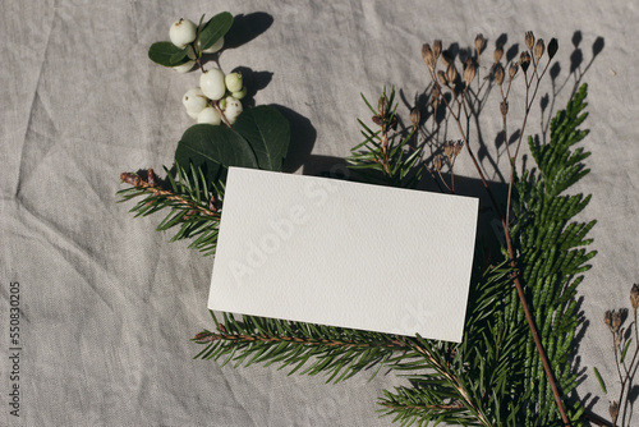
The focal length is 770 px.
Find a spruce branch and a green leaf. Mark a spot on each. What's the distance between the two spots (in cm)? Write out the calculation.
Spruce branch: at (298, 345), depth ~ 27.1 cm
Green leaf: at (214, 150), depth ~ 27.9 cm
Difference across the image ~ 7.6 cm
Depth difference = 27.9 - 27.1 = 0.8 cm
Distance = sqrt(difference across the image**2 + depth difference**2) = sqrt(7.6**2 + 0.8**2) = 7.6 cm
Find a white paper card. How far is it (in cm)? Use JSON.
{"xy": [344, 255], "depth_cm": 26.3}
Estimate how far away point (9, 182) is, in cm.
30.0
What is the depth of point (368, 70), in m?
0.31
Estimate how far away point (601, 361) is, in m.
0.29
